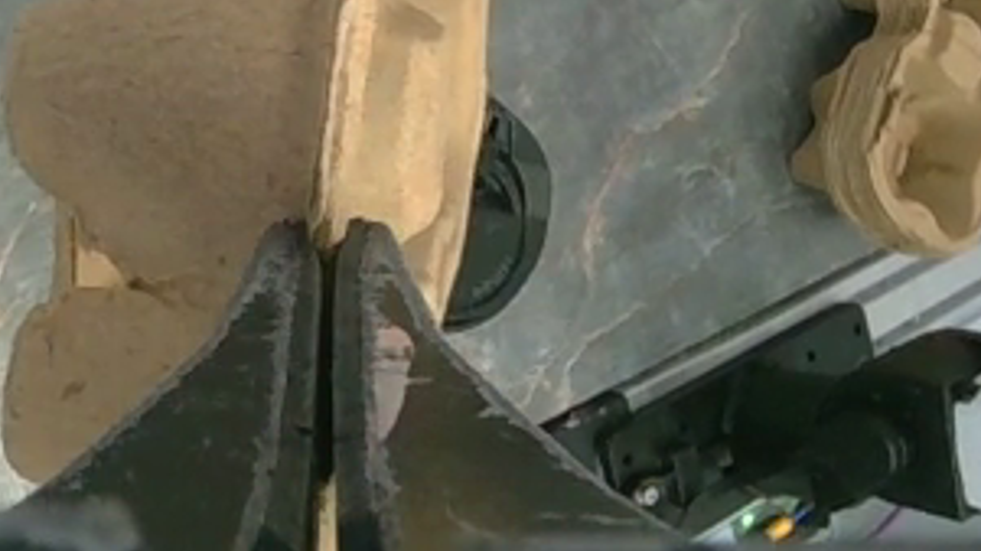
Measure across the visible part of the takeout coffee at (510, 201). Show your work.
True size ~ 7.2 cm
Opposite edges: (487, 321), (525, 126)
Size in the image = sqrt((525 - 487)**2 + (321 - 126)**2) = 199 px
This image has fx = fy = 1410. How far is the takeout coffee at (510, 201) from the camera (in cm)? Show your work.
Distance = focal length * true size / size in the image = 1410 * 7.2 / 199 = 51.0 cm
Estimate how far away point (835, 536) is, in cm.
68.0
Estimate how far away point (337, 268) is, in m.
0.13
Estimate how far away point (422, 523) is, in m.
0.07
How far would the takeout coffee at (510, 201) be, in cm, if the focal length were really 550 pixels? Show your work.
Distance = focal length * true size / size in the image = 550 * 7.2 / 199 = 19.9 cm
